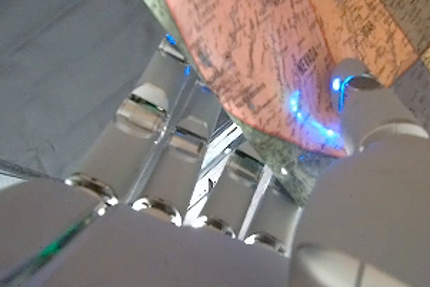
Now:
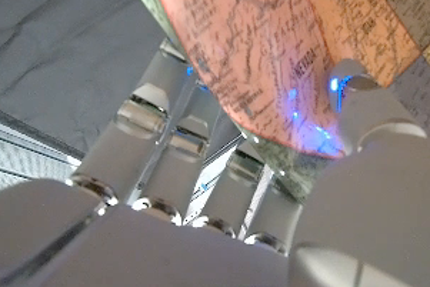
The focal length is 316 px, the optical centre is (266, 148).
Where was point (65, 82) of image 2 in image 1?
[8, 100]
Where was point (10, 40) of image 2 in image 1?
out of view
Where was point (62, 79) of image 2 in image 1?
[4, 98]
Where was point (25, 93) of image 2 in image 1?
out of view
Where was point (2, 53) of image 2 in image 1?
out of view
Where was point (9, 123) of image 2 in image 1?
out of view
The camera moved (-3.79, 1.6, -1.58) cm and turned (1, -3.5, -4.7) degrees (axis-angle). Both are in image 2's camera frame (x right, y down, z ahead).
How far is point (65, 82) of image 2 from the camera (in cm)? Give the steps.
Match in image 1: (8, 100)
Lens distortion: small, but non-square pixels can throw off triangulation
Depth by eye ≈ 75.0 cm
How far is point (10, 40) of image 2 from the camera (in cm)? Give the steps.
Match in image 1: out of view, so can't triangulate
Depth by eye ≈ 63.9 cm
